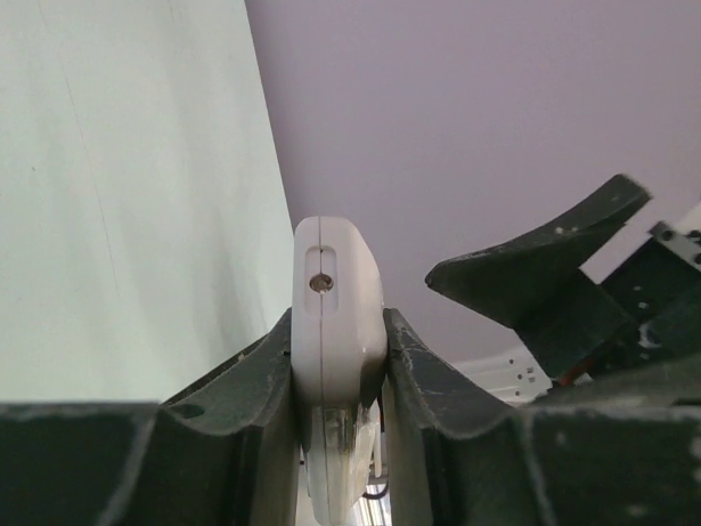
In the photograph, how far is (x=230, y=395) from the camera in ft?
0.274

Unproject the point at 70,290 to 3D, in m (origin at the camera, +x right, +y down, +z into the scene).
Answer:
(-0.193, 0.019, 0.337)

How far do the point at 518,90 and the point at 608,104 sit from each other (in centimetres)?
12.9

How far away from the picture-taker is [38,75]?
1.121 feet

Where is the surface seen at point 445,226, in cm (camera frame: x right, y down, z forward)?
(14.9, -5.7, 77.6)

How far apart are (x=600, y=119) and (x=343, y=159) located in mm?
386

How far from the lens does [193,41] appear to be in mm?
577

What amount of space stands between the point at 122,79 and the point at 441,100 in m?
0.472

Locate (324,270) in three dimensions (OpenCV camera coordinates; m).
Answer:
(-0.006, 0.002, 0.112)

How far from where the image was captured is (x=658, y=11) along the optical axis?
2.210ft

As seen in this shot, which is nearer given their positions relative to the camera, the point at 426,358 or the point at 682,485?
the point at 682,485

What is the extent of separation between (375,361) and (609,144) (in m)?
0.738

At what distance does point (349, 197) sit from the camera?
2.614 feet

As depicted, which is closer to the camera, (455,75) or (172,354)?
(172,354)

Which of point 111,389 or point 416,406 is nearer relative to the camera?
point 416,406

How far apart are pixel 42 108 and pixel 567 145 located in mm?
662

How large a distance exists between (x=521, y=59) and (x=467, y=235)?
0.271m

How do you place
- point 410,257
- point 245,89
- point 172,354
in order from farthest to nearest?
point 410,257
point 245,89
point 172,354

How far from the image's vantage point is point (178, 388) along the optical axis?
0.438 m

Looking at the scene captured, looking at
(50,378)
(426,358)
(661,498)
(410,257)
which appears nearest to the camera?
(661,498)

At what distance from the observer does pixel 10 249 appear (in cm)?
29.7

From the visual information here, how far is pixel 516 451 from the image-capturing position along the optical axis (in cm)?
3.8

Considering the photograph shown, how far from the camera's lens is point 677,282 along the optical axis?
0.232 metres
